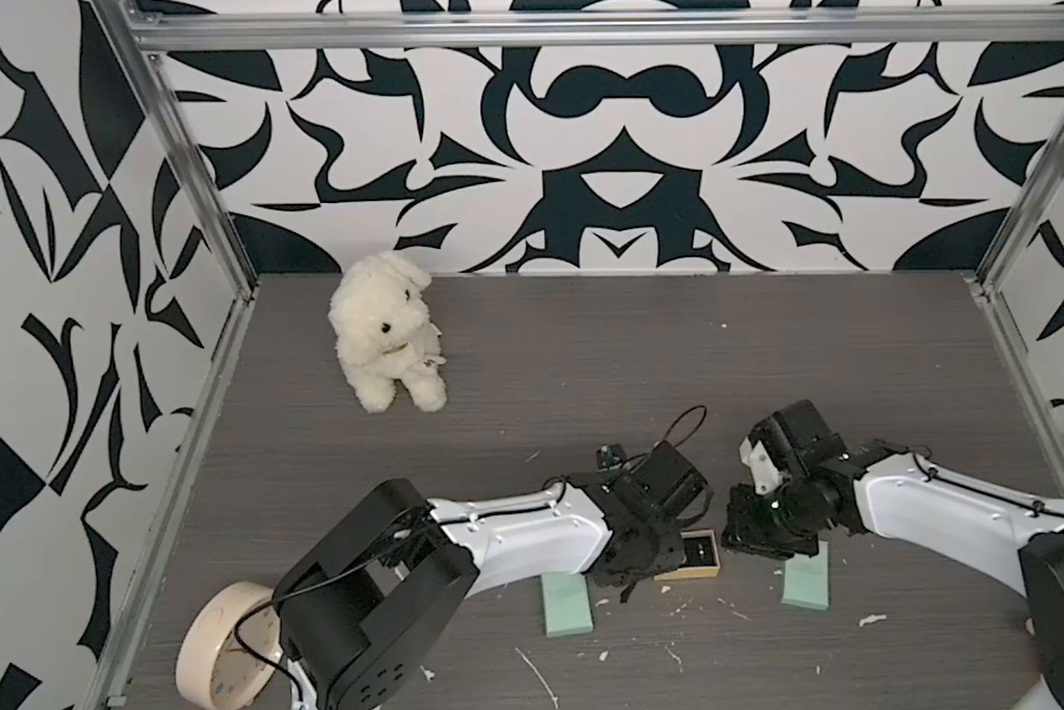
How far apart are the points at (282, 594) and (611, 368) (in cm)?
67.0
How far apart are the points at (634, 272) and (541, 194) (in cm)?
20.2
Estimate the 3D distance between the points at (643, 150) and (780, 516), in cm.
55.9
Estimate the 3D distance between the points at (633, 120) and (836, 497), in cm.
60.0
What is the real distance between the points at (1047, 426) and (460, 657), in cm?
86.2
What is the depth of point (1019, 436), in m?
1.077
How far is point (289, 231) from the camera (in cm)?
120.2
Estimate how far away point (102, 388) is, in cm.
92.2
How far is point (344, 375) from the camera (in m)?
1.046
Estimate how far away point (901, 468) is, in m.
0.652
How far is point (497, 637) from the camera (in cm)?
88.8
